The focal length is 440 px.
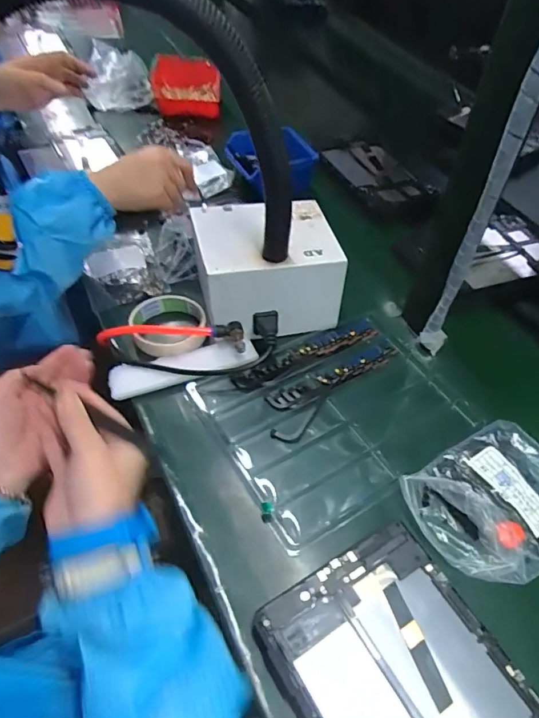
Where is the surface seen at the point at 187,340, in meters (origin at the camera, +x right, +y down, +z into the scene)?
(-0.089, -0.015, 0.538)

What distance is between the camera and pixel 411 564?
34.8cm

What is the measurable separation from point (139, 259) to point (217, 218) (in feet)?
0.53

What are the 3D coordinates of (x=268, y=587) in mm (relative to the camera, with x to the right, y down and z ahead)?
(1, 201, 365)

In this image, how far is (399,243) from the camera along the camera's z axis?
76.8 cm

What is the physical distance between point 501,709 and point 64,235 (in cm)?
63.6

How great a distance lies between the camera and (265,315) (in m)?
0.54

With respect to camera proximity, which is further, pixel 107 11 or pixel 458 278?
pixel 107 11

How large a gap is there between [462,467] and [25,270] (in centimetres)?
54.2

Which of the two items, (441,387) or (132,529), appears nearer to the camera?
(132,529)

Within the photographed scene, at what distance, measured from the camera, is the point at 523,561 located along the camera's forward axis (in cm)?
36.5

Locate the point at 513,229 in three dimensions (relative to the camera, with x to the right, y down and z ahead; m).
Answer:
(0.418, -0.214, 0.741)

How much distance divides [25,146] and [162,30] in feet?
1.70

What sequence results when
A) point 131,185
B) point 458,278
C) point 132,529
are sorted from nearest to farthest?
point 132,529
point 458,278
point 131,185

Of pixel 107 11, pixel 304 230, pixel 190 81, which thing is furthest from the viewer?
pixel 107 11

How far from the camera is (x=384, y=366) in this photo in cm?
54.0

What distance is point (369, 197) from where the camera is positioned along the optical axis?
0.80 m

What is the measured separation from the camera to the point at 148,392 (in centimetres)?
50.9

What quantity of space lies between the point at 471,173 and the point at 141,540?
0.70 meters

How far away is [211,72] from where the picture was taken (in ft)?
3.47

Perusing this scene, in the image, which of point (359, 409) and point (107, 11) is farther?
point (107, 11)

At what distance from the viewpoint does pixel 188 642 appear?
0.912 ft

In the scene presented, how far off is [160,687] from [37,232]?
19.37 inches
